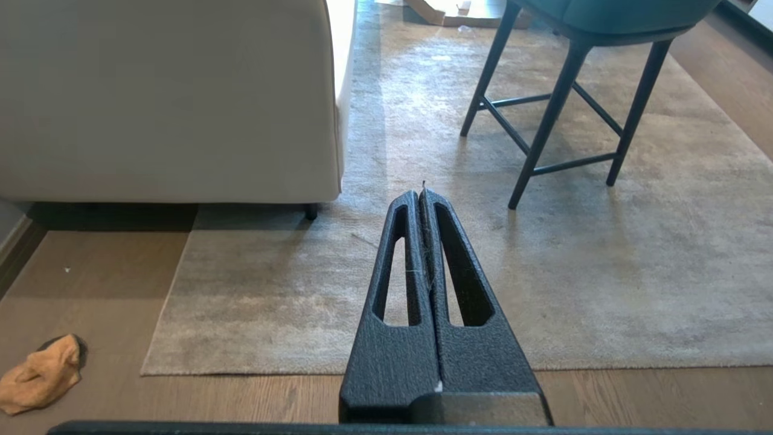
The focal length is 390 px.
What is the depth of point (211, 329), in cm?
93.3
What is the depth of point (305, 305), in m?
0.981
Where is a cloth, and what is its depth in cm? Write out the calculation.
Position in the image: (40, 376)
Endpoints: (28, 355), (57, 399)
Span in pixels = √((57 − 28)² + (399 − 355)²) = 53 px
Real span ≈ 11.4 cm
Distance from the camera = focal length × real span / span in pixels = 390 × 11.4 / 53 = 83.9 cm
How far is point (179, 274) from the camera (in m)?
1.022
